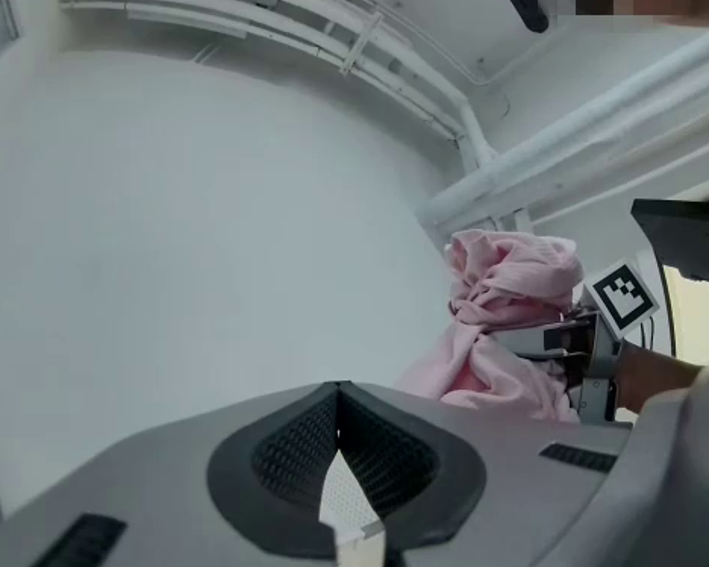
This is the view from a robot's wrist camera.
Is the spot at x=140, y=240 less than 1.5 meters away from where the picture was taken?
yes
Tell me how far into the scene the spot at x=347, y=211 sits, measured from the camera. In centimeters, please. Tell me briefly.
The distance between the lens and the spot at x=347, y=211 is 107.7 centimeters.
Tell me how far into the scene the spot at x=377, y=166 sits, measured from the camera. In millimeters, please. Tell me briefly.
Looking through the camera, the spot at x=377, y=166 is about 1261 millimeters away.
